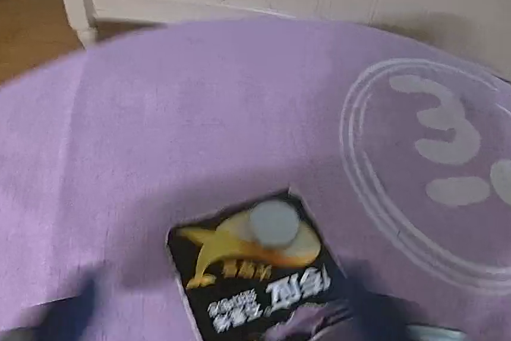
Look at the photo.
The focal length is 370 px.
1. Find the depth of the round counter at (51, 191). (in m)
0.144 metres
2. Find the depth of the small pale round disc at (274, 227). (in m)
0.138 metres
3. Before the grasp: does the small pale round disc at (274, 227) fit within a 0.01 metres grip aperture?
no
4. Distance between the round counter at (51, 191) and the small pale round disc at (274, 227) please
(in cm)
9.3 centimetres
